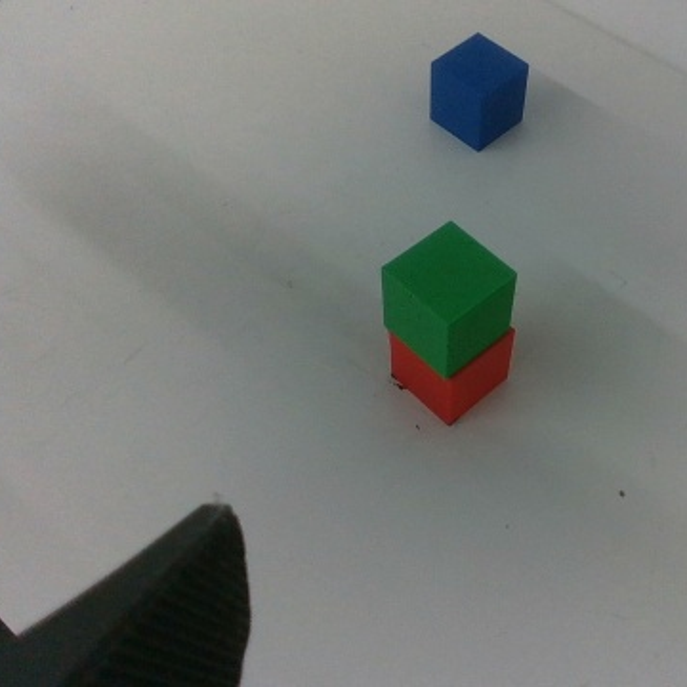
the red cube at (458, 394) to the green cube at (447, 292) straight line:
0.077 m
the blue cube at (479, 88) width estimate:
0.077 m
camera-nearest of the blue cube at (479, 88) and the red cube at (458, 394):
the red cube
